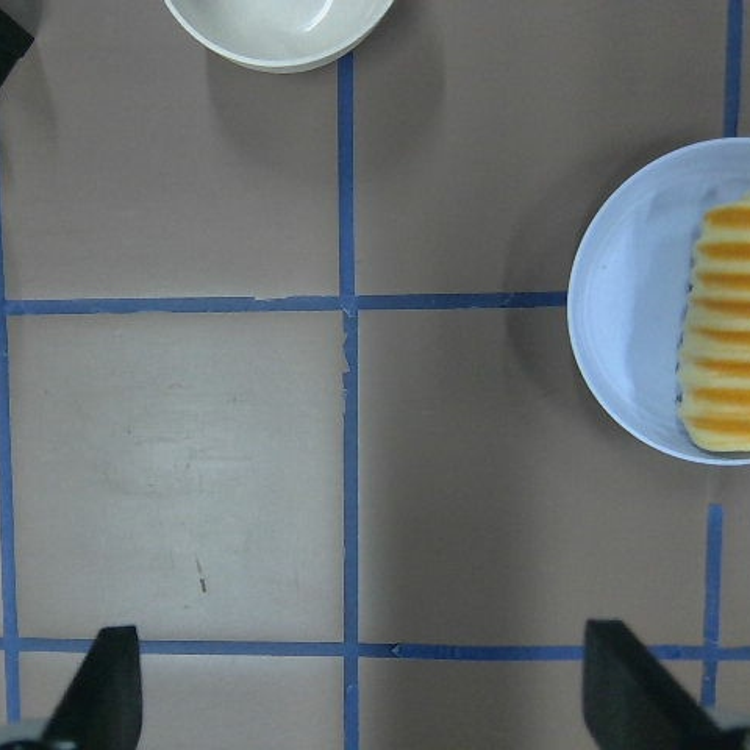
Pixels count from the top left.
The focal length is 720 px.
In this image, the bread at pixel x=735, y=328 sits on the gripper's right.
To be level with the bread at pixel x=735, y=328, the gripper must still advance 28.3 cm.
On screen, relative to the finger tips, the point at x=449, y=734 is lower.
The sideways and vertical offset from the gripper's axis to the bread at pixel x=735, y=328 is 24.5 cm right and 5.5 cm up.
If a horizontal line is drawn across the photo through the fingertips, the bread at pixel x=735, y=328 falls above it.
